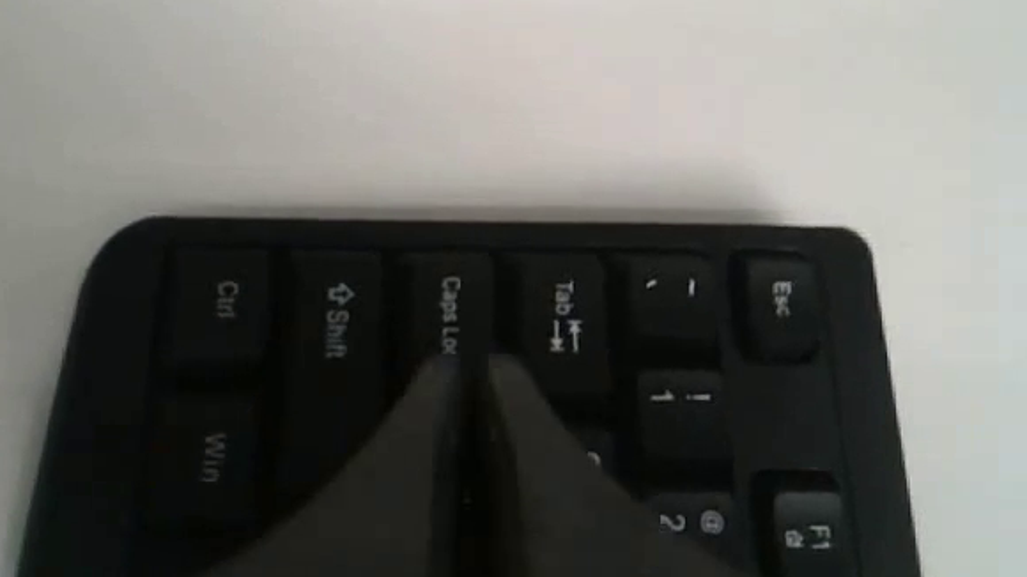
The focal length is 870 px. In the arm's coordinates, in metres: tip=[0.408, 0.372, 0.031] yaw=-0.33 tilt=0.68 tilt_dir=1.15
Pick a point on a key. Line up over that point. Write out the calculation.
Key: pixel (337, 388)
Where the gripper would land: (447, 472)
Error right in the picture ≈ -0.020 m
Error up in the picture ≈ 0.011 m
Picture right, in the arm's axes = (cos(yaw), sin(yaw)) = (cos(-0.33), sin(-0.33)) = (0.946, -0.324)
Picture up, in the arm's axes = (-sin(yaw), cos(yaw)) = (0.324, 0.946)
Move = error right × picture right + error up × picture up = -0.020 × (0.946, -0.324) + 0.011 × (0.324, 0.946) = (-0.015, 0.017) m
New position = tip + move = (0.408, 0.372) + (-0.015, 0.017) = (0.393, 0.389) m
Distance to move = √((-0.015)² + 0.017²) = 0.023 m
Lined up to begin with (within 0.02 m)? 0.023 ≥ 0.02, so no
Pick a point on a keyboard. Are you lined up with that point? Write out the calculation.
Keyboard: pixel (710, 356)
Where the gripper would land: (447, 472)
Error right in the picture ≈ 0.042 m
Error up in the picture ≈ 0.019 m
Picture right, in the arm's axes = (cos(yaw), sin(yaw)) = (cos(-0.33), sin(-0.33)) = (0.946, -0.324)
Picture up, in the arm's axes = (-sin(yaw), cos(yaw)) = (0.324, 0.946)
Move = error right × picture right + error up × picture up = 0.042 × (0.946, -0.324) + 0.019 × (0.324, 0.946) = (0.046, 0.004) m
New position = tip + move = (0.408, 0.372) + (0.046, 0.004) = (0.454, 0.376) m
Distance to move = √(0.046² + 0.004²) = 0.046 m
Lined up (within 0.02 m)? 0.046 ≥ 0.02, so no
